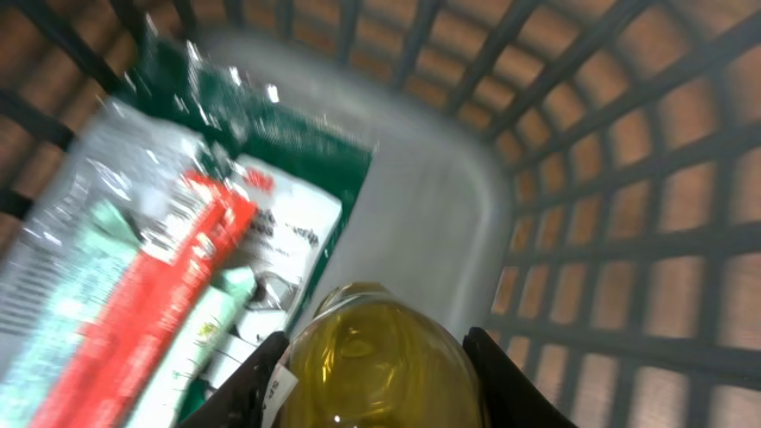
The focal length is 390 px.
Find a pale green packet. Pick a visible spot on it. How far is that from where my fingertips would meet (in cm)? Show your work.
Where the fingertips would meet: pixel (379, 350), depth: about 9.5 cm
Pale green packet: pixel (226, 296), depth: about 17.4 cm
Forward = object depth - fingertip depth = 17.4 - 9.5 = 7.9 cm
Right of the fingertips: about -7.0 cm
Down from the fingertips: about 0.4 cm
Distance = sqrt(forward^2 + right^2 + down^2) = sqrt(7.9^2 + (-7.0)^2 + 0.4^2) = 10.6 cm
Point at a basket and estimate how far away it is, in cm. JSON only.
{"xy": [585, 99], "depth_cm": 17.3}
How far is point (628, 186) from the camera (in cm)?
15.6
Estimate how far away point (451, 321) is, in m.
0.221
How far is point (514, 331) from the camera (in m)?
0.188
